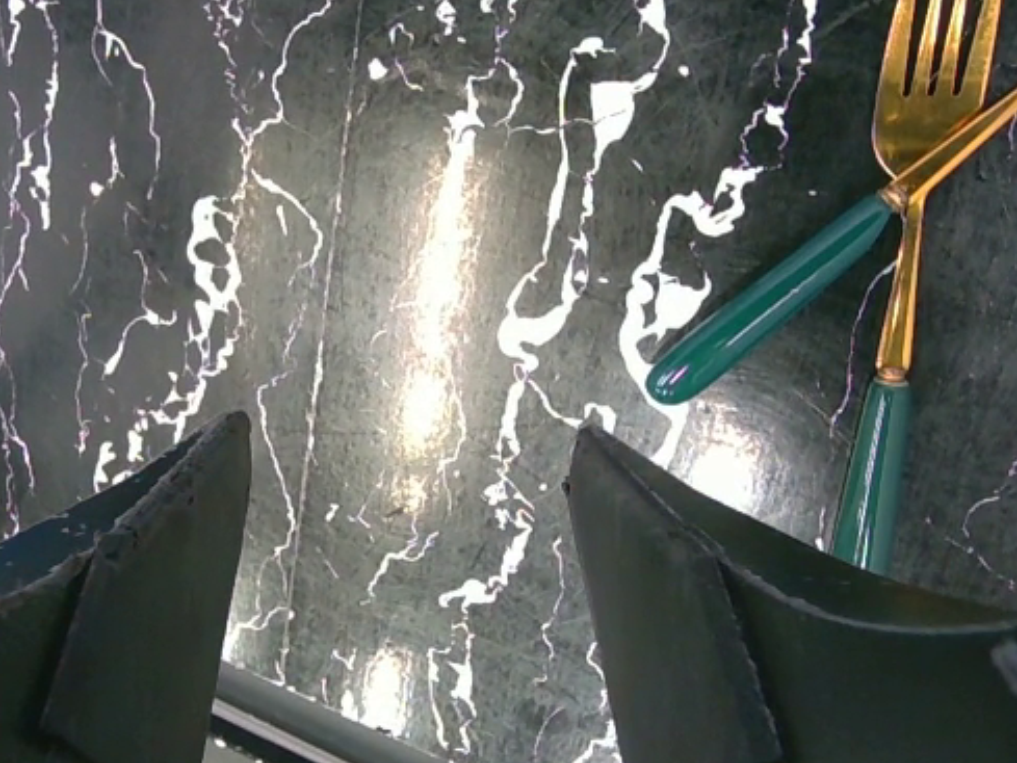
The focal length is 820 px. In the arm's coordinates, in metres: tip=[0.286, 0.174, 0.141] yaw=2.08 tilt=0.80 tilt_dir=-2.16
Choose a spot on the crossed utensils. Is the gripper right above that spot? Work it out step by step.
Crossed utensils: pixel (905, 190)
Where the gripper would land: (575, 329)
Gap right in the image ≈ 0.089 m
Gap up in the image ≈ 0.043 m
Image right, in the arm's axes = (cos(yaw), sin(yaw)) = (cos(2.08), sin(2.08)) = (-0.487, 0.873)
Image up, in the arm's axes = (-sin(yaw), cos(yaw)) = (-0.873, -0.487)
Move = gap right · image right + gap up · image up = 0.089 · (-0.487, 0.873) + 0.043 · (-0.873, -0.487) = (-0.081, 0.057) m
New position = tip + move = (0.286, 0.174) + (-0.081, 0.057) = (0.205, 0.231) m
Length of the move = √((-0.081)² + 0.057²) = 0.099 m
Lined up (within 0.02 m)? 0.099 ≥ 0.02, so no
